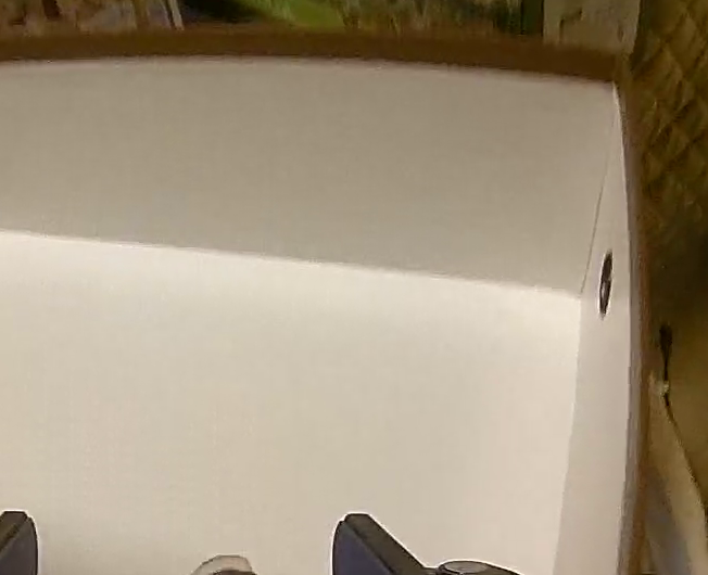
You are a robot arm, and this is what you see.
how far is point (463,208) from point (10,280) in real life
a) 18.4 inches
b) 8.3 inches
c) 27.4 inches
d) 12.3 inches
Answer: b
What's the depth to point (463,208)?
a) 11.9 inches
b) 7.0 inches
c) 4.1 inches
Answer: a
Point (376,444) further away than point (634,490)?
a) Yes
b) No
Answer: a
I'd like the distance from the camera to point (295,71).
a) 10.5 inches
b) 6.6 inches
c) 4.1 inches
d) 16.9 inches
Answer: a
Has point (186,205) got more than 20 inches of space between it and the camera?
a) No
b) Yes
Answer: a
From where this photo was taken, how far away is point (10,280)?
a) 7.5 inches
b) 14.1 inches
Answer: b
